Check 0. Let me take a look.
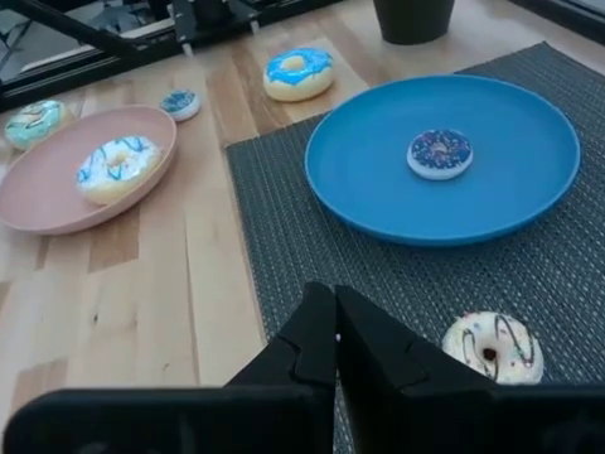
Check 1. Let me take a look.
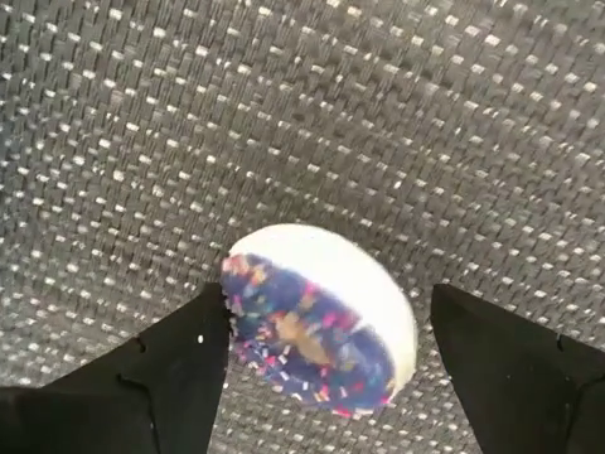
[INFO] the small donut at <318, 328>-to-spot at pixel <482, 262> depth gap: 2.1cm.
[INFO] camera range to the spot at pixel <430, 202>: 10.5cm.
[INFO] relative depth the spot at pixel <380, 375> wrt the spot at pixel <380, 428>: -3.6cm.
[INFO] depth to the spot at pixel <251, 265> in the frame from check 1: 9.1cm.
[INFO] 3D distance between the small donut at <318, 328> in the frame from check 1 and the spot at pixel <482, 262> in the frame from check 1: 5.1cm.
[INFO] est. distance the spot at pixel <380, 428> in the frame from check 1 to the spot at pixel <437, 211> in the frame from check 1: 7.0cm.
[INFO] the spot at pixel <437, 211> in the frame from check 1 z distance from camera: 10.6cm.
